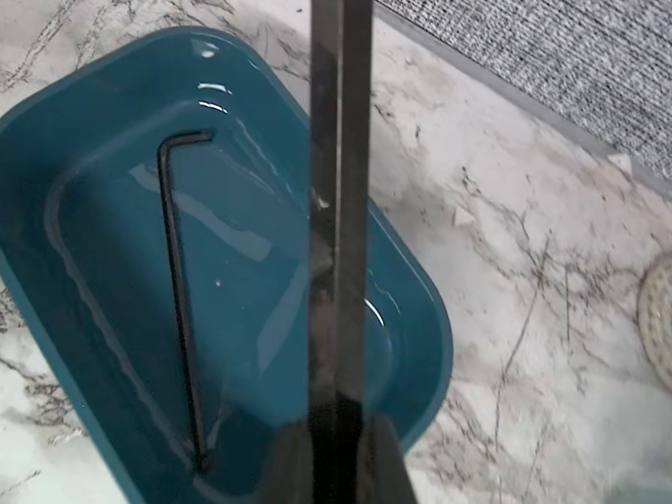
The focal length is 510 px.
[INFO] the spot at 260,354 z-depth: 12 in.
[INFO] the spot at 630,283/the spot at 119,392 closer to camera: The spot at 119,392.
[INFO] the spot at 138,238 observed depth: 12 in.
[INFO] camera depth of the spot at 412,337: 12 in.
